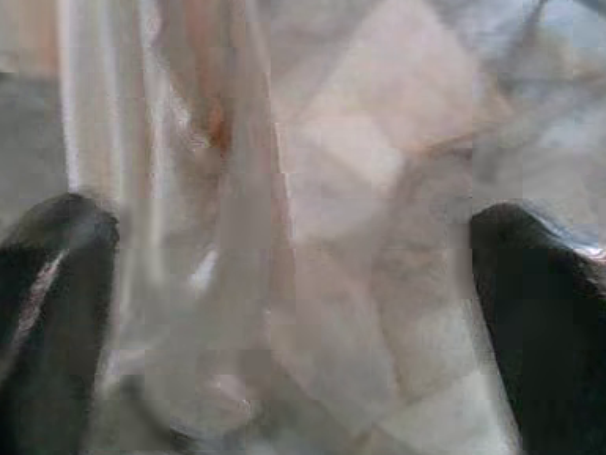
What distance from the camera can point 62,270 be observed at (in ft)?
0.23

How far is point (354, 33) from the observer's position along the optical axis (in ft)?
3.33

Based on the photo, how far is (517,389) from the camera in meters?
0.09

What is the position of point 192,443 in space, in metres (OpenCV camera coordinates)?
(-0.125, 0.244, 0.719)

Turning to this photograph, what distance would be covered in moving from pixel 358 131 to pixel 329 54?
150 millimetres

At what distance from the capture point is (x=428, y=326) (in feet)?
2.64

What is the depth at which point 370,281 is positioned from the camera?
2.712ft

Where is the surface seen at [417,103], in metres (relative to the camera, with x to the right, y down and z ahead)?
(0.171, -0.186, 0.960)

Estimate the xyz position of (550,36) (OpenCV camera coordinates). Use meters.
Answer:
(0.400, -0.309, 1.045)

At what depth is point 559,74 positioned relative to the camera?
3.304ft

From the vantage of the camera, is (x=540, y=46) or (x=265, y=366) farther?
(x=540, y=46)

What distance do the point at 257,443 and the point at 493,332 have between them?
677mm

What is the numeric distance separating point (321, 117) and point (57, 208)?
86.3 centimetres

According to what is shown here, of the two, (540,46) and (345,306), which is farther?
(540,46)

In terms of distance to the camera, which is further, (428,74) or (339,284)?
(428,74)

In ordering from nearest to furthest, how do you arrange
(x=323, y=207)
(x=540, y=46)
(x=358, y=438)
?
(x=358, y=438) < (x=323, y=207) < (x=540, y=46)

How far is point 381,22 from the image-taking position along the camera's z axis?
3.383ft

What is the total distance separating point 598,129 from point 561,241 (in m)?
0.98

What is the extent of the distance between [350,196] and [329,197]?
2.8cm

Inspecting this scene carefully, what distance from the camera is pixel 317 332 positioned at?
0.79 metres

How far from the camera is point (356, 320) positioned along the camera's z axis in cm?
80.1

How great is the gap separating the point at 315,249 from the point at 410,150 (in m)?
0.21

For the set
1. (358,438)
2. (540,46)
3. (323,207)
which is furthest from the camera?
(540,46)
